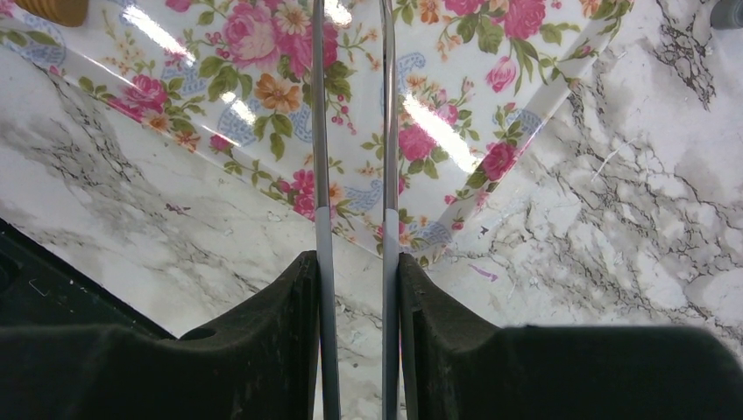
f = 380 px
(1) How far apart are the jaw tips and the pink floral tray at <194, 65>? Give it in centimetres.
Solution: 14.3
